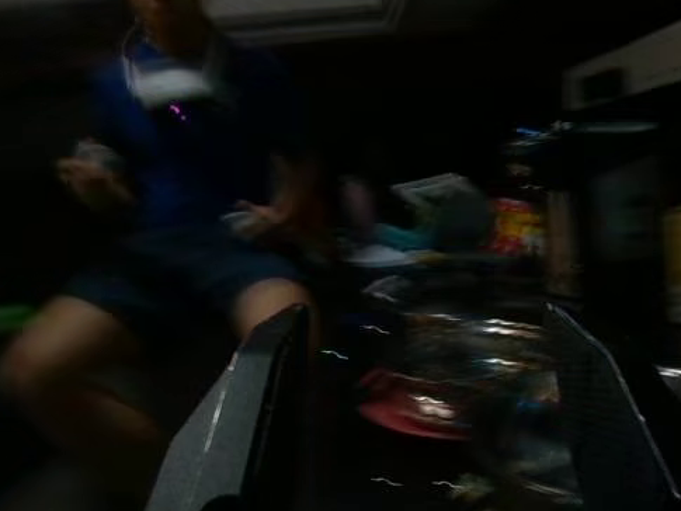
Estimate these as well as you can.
Say whether the spot at (52, 420) sits closer to the lens than the spot at (490, 466) does.
=> no
how far the spot at (176, 510) from the spot at (570, 365)
Use mm.
=> around 66 millimeters
How far is the spot at (176, 510) from where the picture was taken, in mm?
=> around 66 millimeters
Would you say the spot at (570, 215) sits under 2000 millimeters away from the camera?
=> yes
I need to know: is the spot at (572, 424) nearer the camera than the spot at (115, 442) is?
=> yes
So how far is the spot at (572, 424) from the spot at (570, 215), in mm?
=> around 641 millimeters
Work out how far the spot at (115, 442) is from the spot at (52, 420). Use mm.
=> around 103 millimeters
